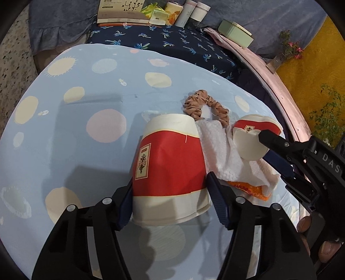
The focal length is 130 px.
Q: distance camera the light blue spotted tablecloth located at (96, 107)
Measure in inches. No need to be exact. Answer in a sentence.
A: Measured from the camera, the light blue spotted tablecloth located at (96, 107) is 6 in away.
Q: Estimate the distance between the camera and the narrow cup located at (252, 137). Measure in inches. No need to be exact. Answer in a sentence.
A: The camera is separated from the narrow cup located at (252, 137) by 5 in.
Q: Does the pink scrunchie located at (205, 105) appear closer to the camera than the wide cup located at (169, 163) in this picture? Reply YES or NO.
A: NO.
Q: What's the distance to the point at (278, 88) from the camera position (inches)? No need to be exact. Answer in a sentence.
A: Measured from the camera, the point at (278, 88) is 21 in away.
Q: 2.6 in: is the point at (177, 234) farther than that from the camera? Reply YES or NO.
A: YES.
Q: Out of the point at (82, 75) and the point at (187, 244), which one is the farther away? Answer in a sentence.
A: In terms of distance to the camera, between the point at (82, 75) and the point at (187, 244) the larger belongs to the point at (82, 75).
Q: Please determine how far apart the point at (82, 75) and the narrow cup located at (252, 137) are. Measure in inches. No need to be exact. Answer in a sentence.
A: The estimated distance from the narrow cup located at (252, 137) to the point at (82, 75) is 10 in.
